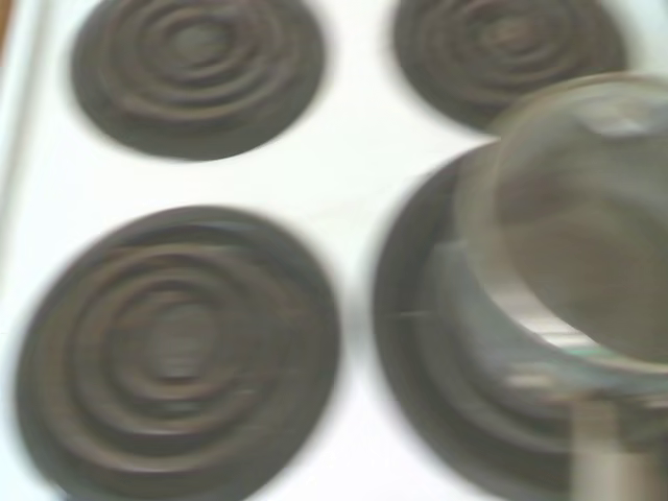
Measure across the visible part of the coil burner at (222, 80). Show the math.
True size ≈ 17.0 cm
Edge pixels: (73, 80), (319, 80)
Apparent size = 319 − 73 = 246 px
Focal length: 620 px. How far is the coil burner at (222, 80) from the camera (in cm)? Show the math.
Depth = focal length × true size ÷ apparent size = 620 × 17.0 ÷ 246 = 42.8 cm
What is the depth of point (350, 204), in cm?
39.6
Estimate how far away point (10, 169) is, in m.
0.413
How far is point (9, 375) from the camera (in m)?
0.352
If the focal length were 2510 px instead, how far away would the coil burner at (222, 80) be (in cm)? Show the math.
Depth = focal length × true size ÷ apparent size = 2510 × 17.0 ÷ 246 = 173.5 cm
